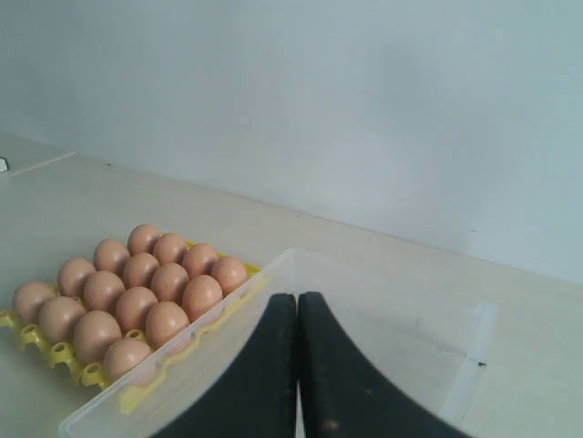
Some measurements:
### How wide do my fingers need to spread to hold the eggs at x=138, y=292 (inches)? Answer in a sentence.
A grasp on the eggs at x=138, y=292 requires a jaw opening of about 1.3 in.

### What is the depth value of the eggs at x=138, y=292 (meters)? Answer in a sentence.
The estimated depth of the eggs at x=138, y=292 from the camera is 0.459 m.

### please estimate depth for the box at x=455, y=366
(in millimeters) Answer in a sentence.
The distance from the camera to the box at x=455, y=366 is 470 mm.

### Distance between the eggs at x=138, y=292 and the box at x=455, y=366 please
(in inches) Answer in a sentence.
The distance from the eggs at x=138, y=292 to the box at x=455, y=366 is 13.2 in.

